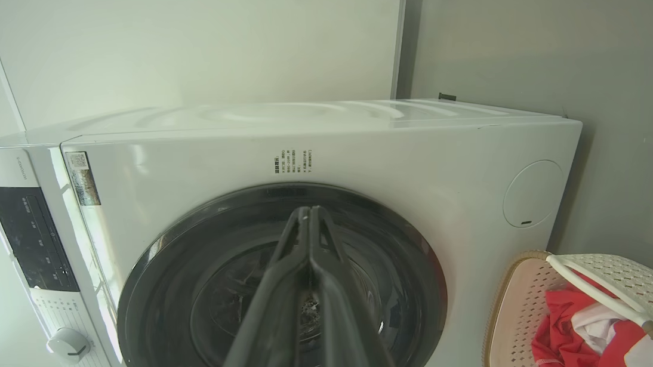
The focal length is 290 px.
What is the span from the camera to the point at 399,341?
47.1 centimetres

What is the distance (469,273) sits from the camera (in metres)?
0.47

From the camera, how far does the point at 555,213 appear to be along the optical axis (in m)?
0.46

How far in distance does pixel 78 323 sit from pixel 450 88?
0.93m

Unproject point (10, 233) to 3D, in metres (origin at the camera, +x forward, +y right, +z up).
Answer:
(0.385, -0.443, -0.068)

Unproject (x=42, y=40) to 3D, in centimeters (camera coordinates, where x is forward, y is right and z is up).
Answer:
(76.5, -75.0, 38.0)

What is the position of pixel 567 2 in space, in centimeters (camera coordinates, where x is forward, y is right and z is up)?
(48.5, 39.0, 29.2)

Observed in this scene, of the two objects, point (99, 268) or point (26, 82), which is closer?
point (99, 268)

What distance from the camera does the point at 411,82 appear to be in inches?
38.85

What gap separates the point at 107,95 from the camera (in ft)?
2.74

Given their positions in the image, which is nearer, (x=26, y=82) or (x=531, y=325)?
(x=531, y=325)

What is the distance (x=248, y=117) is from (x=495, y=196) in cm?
40.0

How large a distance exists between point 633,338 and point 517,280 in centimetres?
13.5

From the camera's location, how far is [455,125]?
41.3 centimetres

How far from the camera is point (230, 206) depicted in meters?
0.37

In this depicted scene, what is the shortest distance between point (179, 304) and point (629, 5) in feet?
2.45

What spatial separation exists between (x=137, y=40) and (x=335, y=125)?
0.72 meters

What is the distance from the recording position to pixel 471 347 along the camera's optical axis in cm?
52.2

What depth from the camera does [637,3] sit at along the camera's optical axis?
0.38 metres

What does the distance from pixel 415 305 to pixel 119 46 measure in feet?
3.17
